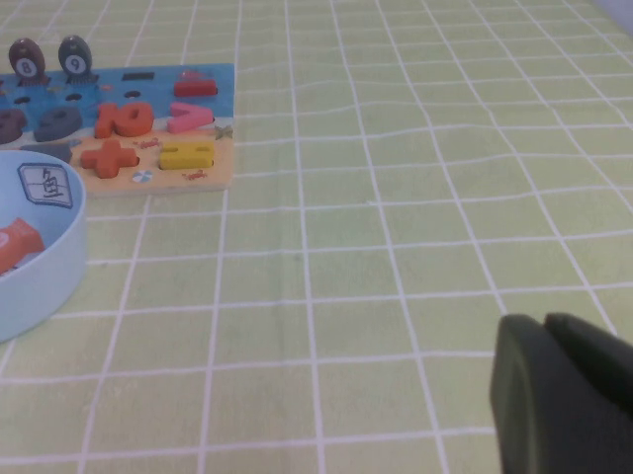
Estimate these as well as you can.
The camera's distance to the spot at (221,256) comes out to 0.33 m.
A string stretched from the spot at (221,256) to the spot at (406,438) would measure 0.15 m.
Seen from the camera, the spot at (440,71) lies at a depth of 0.50 m.
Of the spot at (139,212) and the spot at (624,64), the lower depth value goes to the spot at (139,212).
